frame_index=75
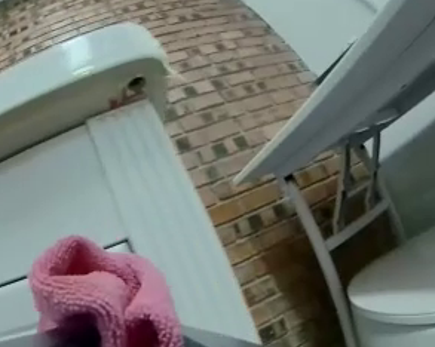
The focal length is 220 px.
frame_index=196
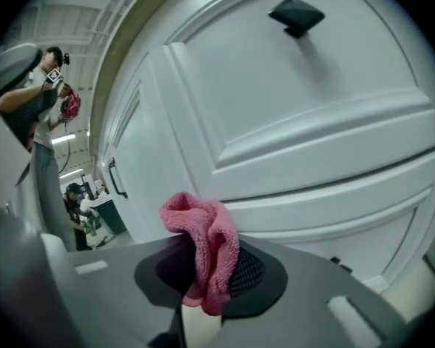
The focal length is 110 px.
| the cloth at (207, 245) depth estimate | 6.8 cm |
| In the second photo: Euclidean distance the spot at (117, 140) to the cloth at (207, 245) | 30.2 cm |
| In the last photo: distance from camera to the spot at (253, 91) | 7.1 cm |
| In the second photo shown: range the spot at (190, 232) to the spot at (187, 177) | 6.8 cm |
